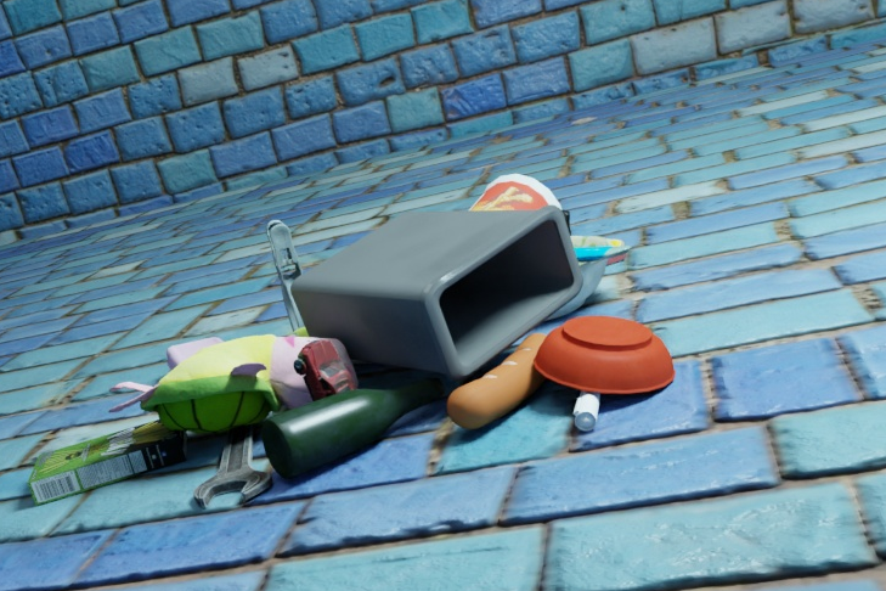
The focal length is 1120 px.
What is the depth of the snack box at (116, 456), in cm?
110.0
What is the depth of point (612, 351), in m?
0.950
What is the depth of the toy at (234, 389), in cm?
108.1
